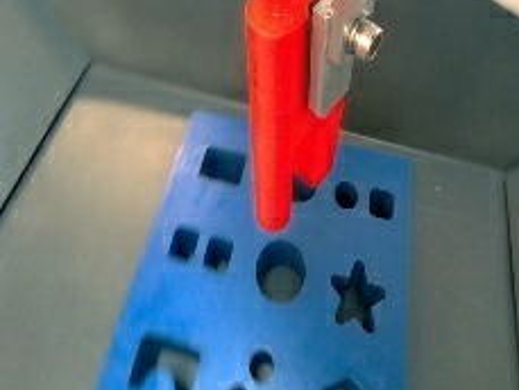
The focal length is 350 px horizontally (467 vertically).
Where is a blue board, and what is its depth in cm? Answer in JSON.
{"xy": [227, 325], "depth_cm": 28.3}
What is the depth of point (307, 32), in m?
0.12
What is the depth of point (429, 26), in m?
0.34
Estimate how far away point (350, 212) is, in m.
0.33
